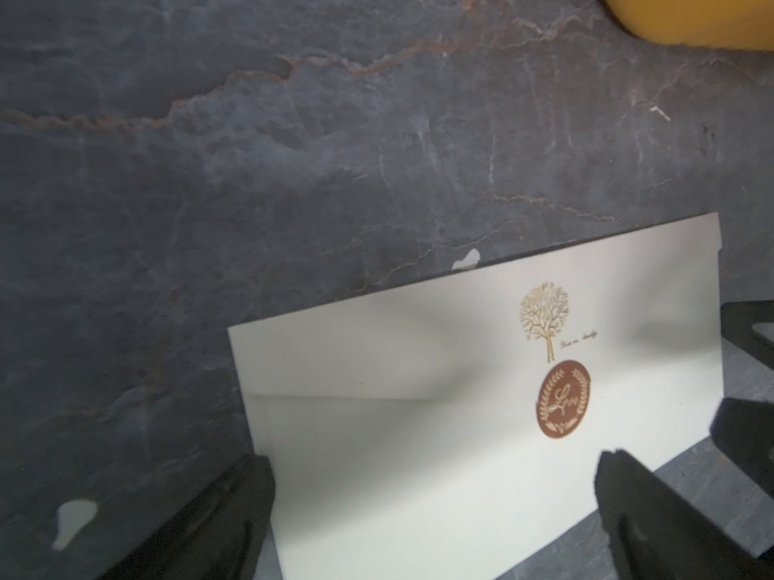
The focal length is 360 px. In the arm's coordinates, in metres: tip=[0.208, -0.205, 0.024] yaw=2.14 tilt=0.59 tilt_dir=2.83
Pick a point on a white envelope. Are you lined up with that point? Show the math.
White envelope: pixel (391, 384)
Going straight down, the gripper lands at: (405, 431)
Offset right in the image ≈ -0.004 m
Offset up in the image ≈ 0.016 m
Image right, in the arm's axes = (cos(yaw), sin(yaw)) = (cos(2.14), sin(2.14)) = (-0.539, 0.842)
Image up, in the arm's axes = (-sin(yaw), cos(yaw)) = (-0.842, -0.539)
Move = offset right * image right + offset up * image up = -0.004 * (-0.539, 0.842) + 0.016 * (-0.842, -0.539) = (-0.011, -0.012) m
New position = tip + move = (0.208, -0.205) + (-0.011, -0.012) = (0.197, -0.217) m
Distance to move = sqrt((-0.011)^2 + (-0.012)^2) = 0.016 m
Lined up (within 0.02 m)? 0.016 < 0.02, so yes
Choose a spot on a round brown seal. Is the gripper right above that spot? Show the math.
Round brown seal: pixel (565, 390)
Going straight down, the gripper lands at: (405, 431)
Offset right in the image ≈ 0.067 m
Offset up in the image ≈ 0.000 m
Image right, in the arm's axes = (cos(yaw), sin(yaw)) = (cos(2.14), sin(2.14)) = (-0.539, 0.842)
Image up, in the arm's axes = (-sin(yaw), cos(yaw)) = (-0.842, -0.539)
Move = offset right * image right + offset up * image up = 0.067 * (-0.539, 0.842) + 0.000 * (-0.842, -0.539) = (-0.036, 0.056) m
New position = tip + move = (0.208, -0.205) + (-0.036, 0.056) = (0.172, -0.149) m
Distance to move = sqrt((-0.036)^2 + 0.056^2) = 0.067 m
Lined up (within 0.02 m)? 0.067 >= 0.02, so no
